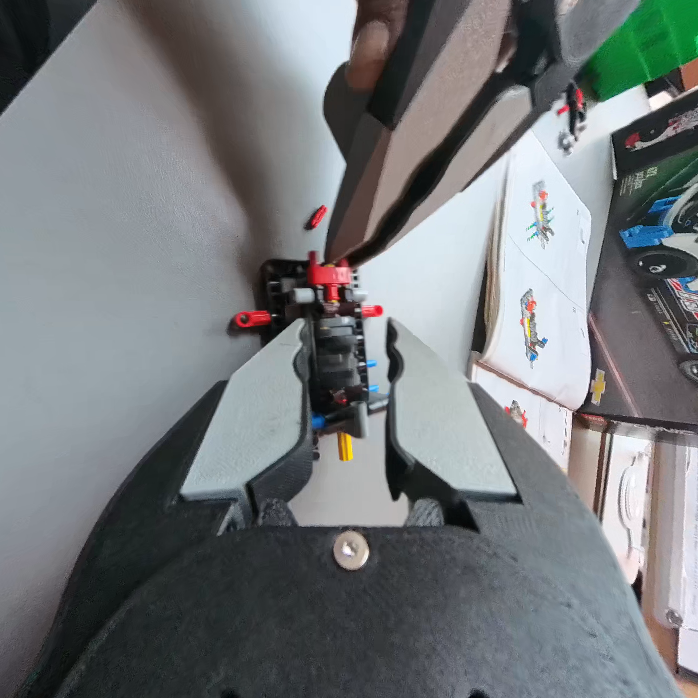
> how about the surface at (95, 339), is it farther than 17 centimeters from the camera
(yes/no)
No.
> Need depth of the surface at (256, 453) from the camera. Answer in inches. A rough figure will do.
3
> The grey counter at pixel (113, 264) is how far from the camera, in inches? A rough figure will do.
5
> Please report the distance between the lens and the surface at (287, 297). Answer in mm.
143
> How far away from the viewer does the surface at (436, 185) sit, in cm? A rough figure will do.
13
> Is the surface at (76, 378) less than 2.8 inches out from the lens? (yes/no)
No.
